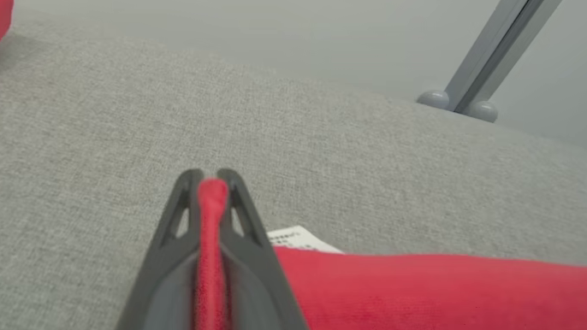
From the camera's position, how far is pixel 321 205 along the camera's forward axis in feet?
0.640

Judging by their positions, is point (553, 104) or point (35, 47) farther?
point (553, 104)

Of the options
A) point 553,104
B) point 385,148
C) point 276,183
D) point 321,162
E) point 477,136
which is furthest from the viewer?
point 553,104

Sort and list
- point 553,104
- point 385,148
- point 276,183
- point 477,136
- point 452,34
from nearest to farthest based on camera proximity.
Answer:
point 276,183
point 385,148
point 477,136
point 452,34
point 553,104

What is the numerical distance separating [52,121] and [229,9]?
40.6 cm

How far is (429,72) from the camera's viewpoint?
595mm

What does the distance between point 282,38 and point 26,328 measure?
1.670 ft

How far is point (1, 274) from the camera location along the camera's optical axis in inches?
5.08

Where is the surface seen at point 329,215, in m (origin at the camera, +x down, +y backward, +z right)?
(0.022, -0.193, 0.016)

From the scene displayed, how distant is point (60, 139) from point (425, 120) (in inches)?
8.83

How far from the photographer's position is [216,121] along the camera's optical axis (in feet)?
0.741

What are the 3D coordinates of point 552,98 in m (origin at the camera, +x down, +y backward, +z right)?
(-0.089, -0.616, 0.342)

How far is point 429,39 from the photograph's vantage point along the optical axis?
564 millimetres

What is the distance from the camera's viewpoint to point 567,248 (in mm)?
220

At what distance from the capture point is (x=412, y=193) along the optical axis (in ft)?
0.725

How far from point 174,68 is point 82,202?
12.8cm

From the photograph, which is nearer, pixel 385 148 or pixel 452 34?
pixel 385 148

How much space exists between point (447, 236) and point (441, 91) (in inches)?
17.63

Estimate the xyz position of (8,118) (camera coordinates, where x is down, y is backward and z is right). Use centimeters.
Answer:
(-2.3, -18.3, -13.7)

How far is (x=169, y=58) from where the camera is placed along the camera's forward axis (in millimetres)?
270

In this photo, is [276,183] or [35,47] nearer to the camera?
[276,183]

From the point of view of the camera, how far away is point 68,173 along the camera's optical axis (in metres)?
0.168

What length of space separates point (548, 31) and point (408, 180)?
447mm
